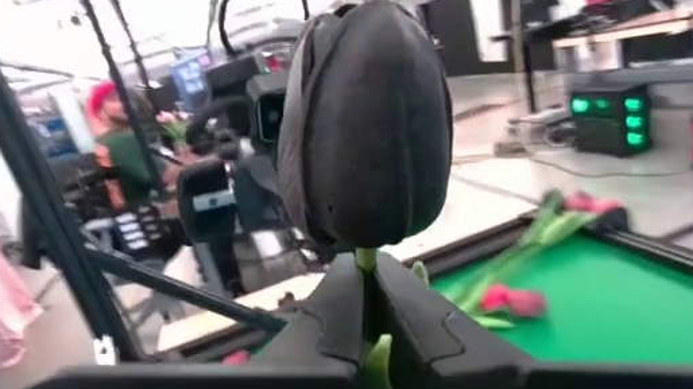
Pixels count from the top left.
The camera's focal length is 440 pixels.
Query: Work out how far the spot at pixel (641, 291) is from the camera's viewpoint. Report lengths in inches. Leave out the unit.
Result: 22.3
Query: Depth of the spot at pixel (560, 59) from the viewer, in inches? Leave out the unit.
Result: 150.7
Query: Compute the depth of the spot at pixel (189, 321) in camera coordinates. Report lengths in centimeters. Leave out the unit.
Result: 77.4
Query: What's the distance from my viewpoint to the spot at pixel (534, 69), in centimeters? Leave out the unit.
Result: 399.3
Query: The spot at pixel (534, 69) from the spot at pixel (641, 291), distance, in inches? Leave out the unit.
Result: 152.0
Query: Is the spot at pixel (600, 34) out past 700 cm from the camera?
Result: nope
